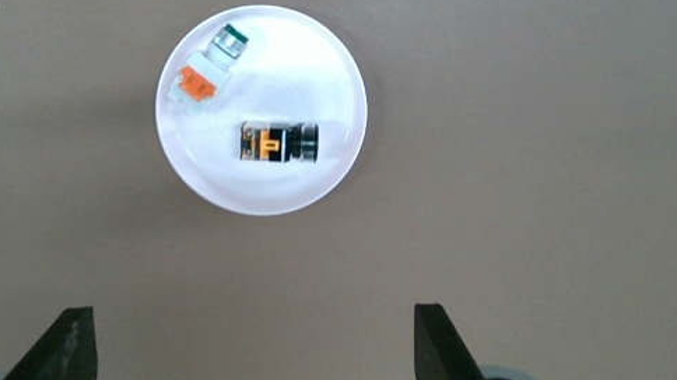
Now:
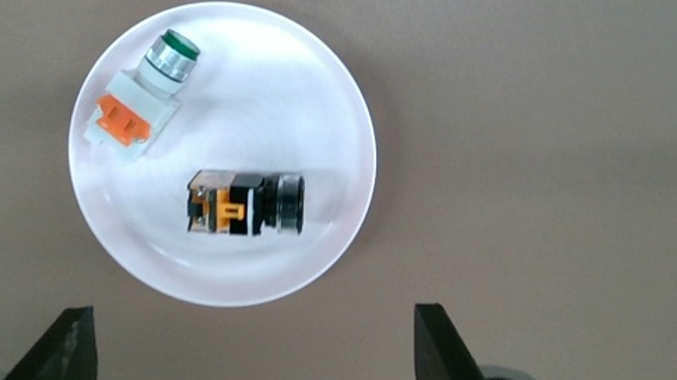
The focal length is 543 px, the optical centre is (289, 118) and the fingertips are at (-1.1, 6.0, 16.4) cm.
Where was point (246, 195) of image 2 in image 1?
[280, 134]
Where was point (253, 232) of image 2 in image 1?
[285, 160]
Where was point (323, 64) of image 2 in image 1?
[332, 47]
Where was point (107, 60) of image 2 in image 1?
[184, 45]
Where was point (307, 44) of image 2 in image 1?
[320, 33]
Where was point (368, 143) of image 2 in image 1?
[361, 101]
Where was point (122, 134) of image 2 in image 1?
[196, 93]
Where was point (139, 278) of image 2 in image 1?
[200, 195]
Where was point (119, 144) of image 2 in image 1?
[193, 100]
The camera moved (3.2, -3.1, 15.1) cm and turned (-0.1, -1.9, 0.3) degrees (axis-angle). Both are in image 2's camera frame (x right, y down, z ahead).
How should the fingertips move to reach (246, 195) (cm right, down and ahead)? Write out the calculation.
Same point in image 1: (280, 134)
Lens distortion: small
Without the rotation = (280, 134) rotated by (0.1, 1.9, -0.3) degrees = (298, 133)
Disparity in y = 133 - 195 = -62 px
Pixels from centre = 133 - 118 = 15 px
Depth = (focal length · move down - pixels from centre · move ahead) / disparity = (543 · (-3.1) - 15 · 15.1) / (-62) = (-1683.3 - 226.5) / (-62) = -1909.8 / (-62) = 30.8 cm
Right of the camera = (x - centre x) · depth / focal length = (246 - 289) · 30.8 / 543 = -2.4 cm
Down from the camera = (y - centre y) · depth / focal length = (195 - 118) · 30.8 / 543 = 4.4 cm
Offset = (right, down, depth) - fingertips = (-2.4, 4.4, 30.8) - (-1.1, 6.0, 16.4) = (-1.3, -1.6, 14.4) cm
Between the fingers? no
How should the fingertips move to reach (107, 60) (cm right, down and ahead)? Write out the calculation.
Same point in image 1: (184, 45)
Lens distortion: small
Without the rotation = (184, 45) rotated by (0.1, 1.9, -0.3) degrees = (202, 45)
Disparity in x = 202 - 107 = 95 px
Pixels from centre = 202 - 289 = -87 px
Depth = (focal length · move right - pixels from centre · move ahead) / disparity = (543 · 3.2 - (-87) · 15.1) / 95 = (1737.6 - (-1313.7)) / 95 = 3051.3 / 95 = 32.1 cm
Right of the camera = (x - centre x) · depth / focal length = (107 - 289) · 32.1 / 543 = -10.8 cm
Down from the camera = (y - centre y) · depth / focal length = (60 - 118) · 32.1 / 543 = -3.4 cm
Offset = (right, down, depth) - fingertips = (-10.8, -3.4, 32.1) - (-1.1, 6.0, 16.4) = (-9.7, -9.4, 15.7) cm
Between the fingers? no
